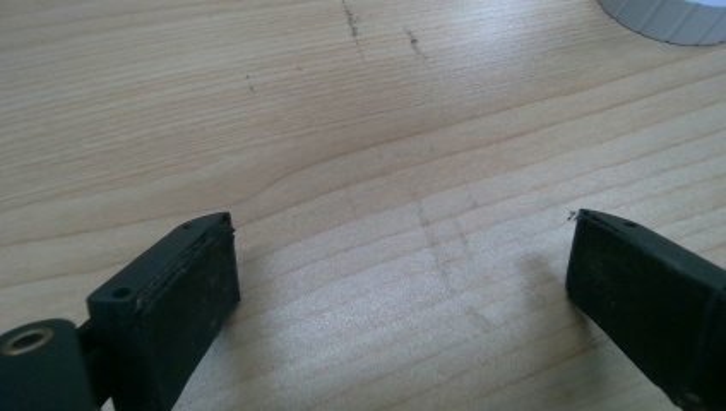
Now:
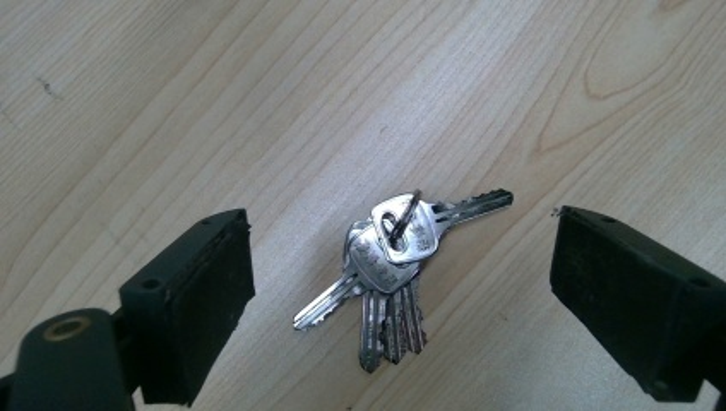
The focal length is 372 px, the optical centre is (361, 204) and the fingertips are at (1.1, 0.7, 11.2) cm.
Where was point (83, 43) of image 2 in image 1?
[470, 26]
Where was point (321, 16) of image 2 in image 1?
out of view
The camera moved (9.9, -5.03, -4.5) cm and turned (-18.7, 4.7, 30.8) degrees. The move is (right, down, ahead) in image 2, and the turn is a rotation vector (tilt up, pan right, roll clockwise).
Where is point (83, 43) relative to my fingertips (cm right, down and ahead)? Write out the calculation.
Match in image 1: (470, 26)
Lens distortion: small
Corrected for the turn = (470, 26) rotated by (18.7, -4.7, -30.8) degrees = (293, -184)
Disparity in y = -184 - 43 = -227 px
Pixels from centre = -184 - 204 = -388 px
Depth = (focal length × move down - pixels from centre × move ahead) / disparity = (372 × (-5.03) - (-388) × (-4.5)) / (-227) = (-1871.16 - 1746) / (-227) = -3617.16 / (-227) = 15.9 cm
Right of the camera ≈ -12.0 cm
Down from the camera ≈ -7.0 cm
Offset = (right, down, depth) - fingertips = (-12.0, -7.0, 15.9) - (1.1, 0.7, 11.2) = (-13.1, -7.7, 4.7) cm
Would closing now pinch that exact spot? no
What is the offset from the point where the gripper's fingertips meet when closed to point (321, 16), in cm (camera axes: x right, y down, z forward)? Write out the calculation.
Match in image 1: out of view, so can't triangulate
Estimated depth ≈ 14.9 cm
Right of the camera = (x - centre x) × depth / focal length = (321 - 361) × 14.9 / 372 = -1.6 cm
Down from the camera = (y - centre y) × depth / focal length = (16 - 204) × 14.9 / 372 = -7.5 cm
Offset = (right, down, depth) - fingertips = (-1.6, -7.5, 14.9) - (1.1, 0.7, 11.2) = (-2.7, -8.2, 3.7) cm
Would closing now pinch that exact spot? no
